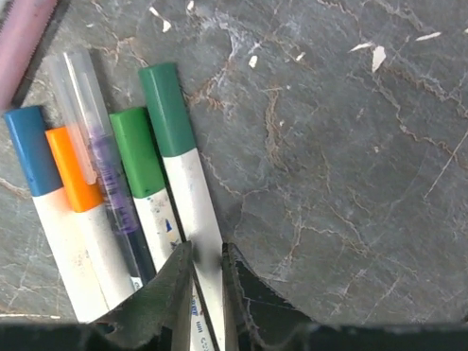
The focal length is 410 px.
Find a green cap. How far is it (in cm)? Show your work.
Pixel: (159, 76)
Edge pixels: (156, 65), (179, 155)
Size in the image = √((179 − 156)² + (155 − 65)²) = 93 px
Physical size ≈ 3.0 cm
Depth = focal length × physical size ÷ size in the image = 410 × 3.0 ÷ 93 = 13.2 cm
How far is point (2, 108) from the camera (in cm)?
13.8
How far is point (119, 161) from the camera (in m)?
0.145
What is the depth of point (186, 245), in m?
0.137
